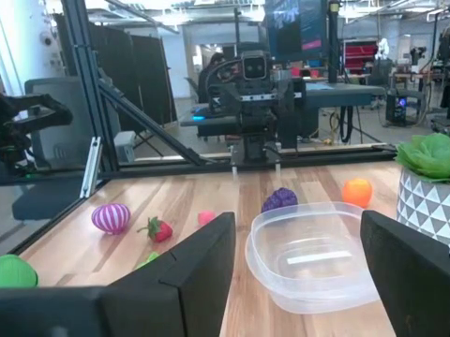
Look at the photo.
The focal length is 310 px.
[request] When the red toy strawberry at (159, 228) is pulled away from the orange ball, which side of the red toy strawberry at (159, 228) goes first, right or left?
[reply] left
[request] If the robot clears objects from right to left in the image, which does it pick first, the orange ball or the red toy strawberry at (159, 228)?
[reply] the orange ball
